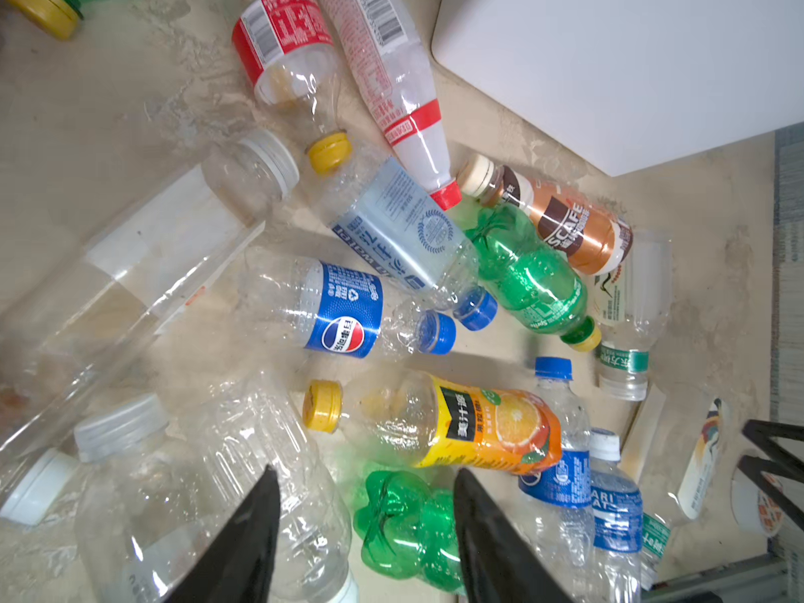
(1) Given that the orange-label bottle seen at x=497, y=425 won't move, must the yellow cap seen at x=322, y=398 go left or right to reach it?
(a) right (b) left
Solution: (a)
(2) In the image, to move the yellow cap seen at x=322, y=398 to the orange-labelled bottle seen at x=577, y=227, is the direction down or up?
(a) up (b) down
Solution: (a)
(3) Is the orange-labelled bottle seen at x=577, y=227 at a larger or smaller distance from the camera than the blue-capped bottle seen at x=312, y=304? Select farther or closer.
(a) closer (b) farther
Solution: (b)
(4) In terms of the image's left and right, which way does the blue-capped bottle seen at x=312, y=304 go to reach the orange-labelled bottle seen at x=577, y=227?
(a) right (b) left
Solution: (a)
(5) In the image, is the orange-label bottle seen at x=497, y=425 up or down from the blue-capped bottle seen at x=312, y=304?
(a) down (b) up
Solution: (a)
